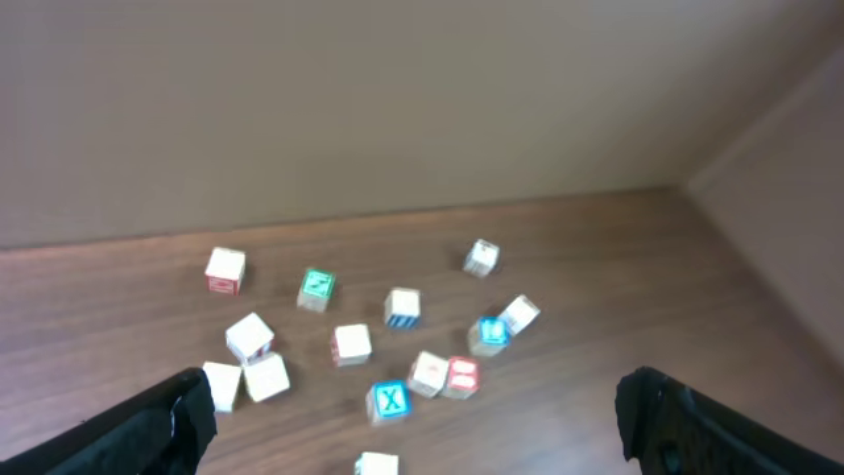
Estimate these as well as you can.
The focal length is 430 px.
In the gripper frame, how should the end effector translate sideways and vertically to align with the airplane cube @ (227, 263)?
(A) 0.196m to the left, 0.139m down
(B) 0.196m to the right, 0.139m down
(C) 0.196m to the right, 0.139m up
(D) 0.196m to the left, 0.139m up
(A) 0.196m to the left, 0.139m down
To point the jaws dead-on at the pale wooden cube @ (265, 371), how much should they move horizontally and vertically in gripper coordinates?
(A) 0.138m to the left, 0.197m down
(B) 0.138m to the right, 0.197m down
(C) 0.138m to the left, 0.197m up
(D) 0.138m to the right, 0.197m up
(A) 0.138m to the left, 0.197m down
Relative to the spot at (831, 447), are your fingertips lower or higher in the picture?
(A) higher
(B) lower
(A) higher
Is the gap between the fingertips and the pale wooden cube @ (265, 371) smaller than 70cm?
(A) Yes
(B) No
(A) Yes
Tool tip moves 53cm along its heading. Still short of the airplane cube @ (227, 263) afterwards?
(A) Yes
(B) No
(B) No
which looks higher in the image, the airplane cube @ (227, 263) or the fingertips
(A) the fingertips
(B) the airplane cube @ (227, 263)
(B) the airplane cube @ (227, 263)
